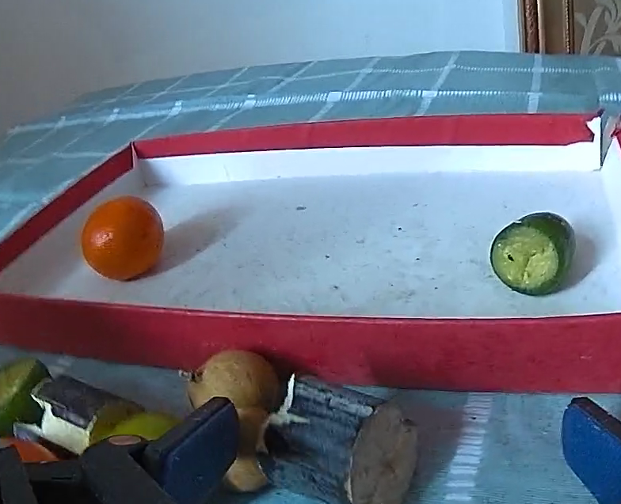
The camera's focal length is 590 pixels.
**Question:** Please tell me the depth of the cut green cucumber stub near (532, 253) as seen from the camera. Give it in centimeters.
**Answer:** About 21.8 cm

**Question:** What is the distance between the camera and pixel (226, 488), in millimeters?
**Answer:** About 172 mm

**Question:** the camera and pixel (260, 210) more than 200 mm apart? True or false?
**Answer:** True

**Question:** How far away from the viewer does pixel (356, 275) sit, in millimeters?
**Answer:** About 264 mm

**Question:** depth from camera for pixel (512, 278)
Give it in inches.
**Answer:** About 8.9 in

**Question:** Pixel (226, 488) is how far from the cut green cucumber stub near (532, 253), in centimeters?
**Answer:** About 14.2 cm

